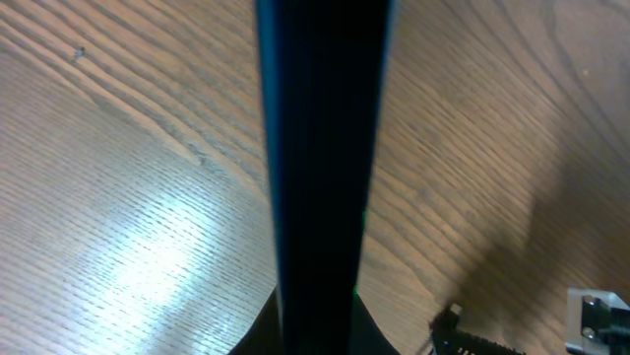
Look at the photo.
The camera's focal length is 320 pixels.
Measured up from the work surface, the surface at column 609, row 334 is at 101 mm.
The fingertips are 148 mm off the work surface.
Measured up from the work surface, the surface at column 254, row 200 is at 0 mm.
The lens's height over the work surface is 235 mm.
